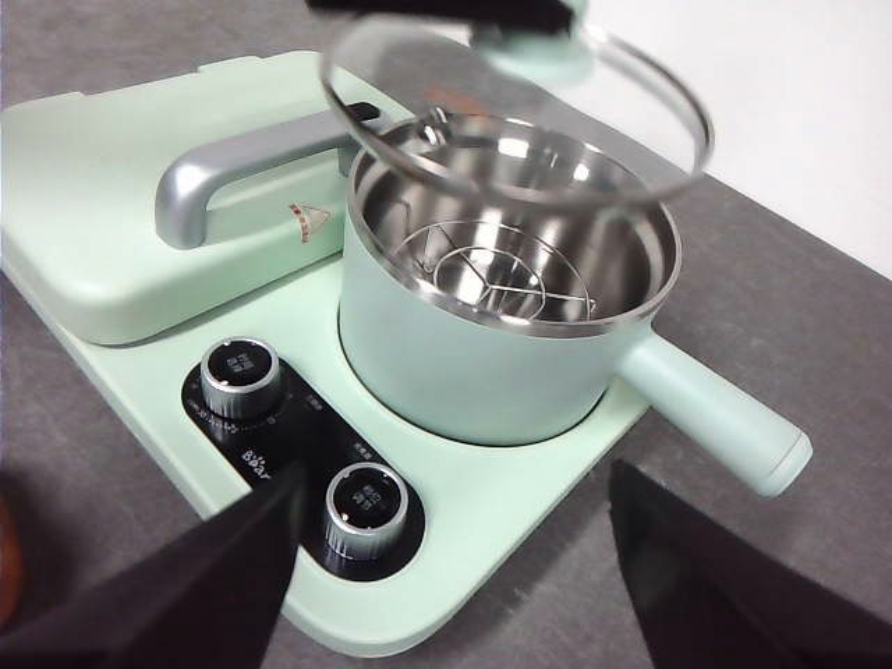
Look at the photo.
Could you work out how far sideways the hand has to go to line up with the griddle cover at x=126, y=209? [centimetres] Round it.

16 cm to the left

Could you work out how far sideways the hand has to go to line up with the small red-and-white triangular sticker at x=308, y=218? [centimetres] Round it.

8 cm to the left

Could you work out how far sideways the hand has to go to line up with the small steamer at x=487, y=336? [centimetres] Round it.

1 cm to the right

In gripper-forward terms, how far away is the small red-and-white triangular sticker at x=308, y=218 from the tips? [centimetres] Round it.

approximately 23 cm

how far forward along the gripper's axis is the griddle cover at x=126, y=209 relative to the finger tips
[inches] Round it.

approximately 8 in

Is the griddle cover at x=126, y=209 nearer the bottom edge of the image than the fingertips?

no

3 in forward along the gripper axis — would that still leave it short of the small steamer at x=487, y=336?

yes

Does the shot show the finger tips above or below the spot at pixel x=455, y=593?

above

